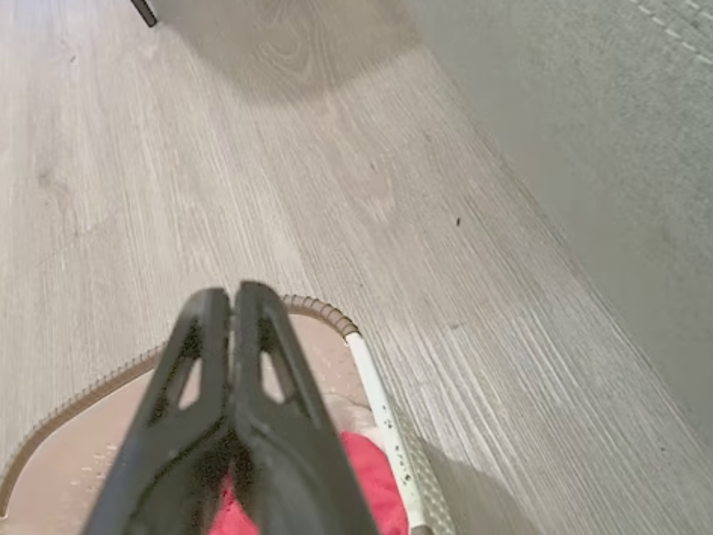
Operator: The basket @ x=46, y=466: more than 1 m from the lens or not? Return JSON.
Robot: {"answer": false}
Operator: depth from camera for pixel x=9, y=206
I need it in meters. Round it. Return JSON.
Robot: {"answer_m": 0.97}
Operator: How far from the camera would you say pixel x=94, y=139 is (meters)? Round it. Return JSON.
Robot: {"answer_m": 0.95}
